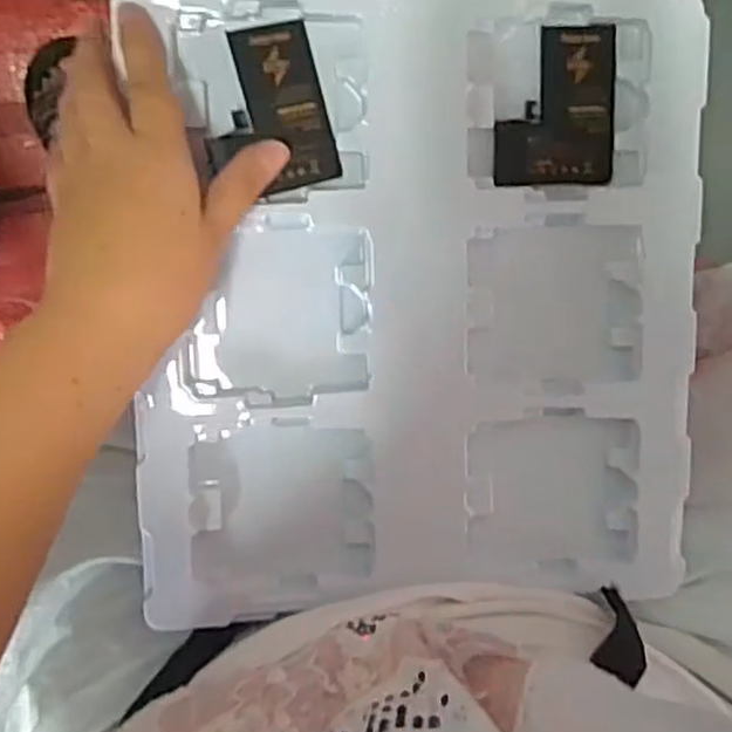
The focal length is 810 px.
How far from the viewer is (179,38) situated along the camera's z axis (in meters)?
0.375

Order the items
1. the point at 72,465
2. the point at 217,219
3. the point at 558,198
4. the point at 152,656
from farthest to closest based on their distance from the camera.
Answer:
1. the point at 152,656
2. the point at 558,198
3. the point at 217,219
4. the point at 72,465

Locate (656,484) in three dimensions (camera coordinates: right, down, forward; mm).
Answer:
(154, 63, 426)

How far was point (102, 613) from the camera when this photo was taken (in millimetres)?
456

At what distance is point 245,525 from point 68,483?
123 millimetres

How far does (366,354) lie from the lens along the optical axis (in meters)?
0.406

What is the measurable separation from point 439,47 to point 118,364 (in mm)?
209

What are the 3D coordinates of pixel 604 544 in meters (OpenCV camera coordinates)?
(0.129, 0.096, 0.437)

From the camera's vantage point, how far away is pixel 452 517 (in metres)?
0.422

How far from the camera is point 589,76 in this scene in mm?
389

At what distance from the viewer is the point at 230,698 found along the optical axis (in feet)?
0.864

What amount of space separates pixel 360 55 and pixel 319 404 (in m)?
0.172

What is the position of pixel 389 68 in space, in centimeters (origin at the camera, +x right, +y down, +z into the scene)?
(1.1, -14.2, 37.9)

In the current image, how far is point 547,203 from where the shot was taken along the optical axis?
401 millimetres

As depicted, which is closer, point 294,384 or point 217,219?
point 217,219

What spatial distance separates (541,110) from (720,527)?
0.267 m

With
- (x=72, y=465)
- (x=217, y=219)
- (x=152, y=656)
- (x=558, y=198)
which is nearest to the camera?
(x=72, y=465)

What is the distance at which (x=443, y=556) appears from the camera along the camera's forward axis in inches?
16.69

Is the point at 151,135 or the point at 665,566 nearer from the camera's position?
the point at 151,135

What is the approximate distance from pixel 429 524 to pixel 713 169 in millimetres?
842

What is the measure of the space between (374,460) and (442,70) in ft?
0.642

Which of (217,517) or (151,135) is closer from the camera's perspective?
(151,135)

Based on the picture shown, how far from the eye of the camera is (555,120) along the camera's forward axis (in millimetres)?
391
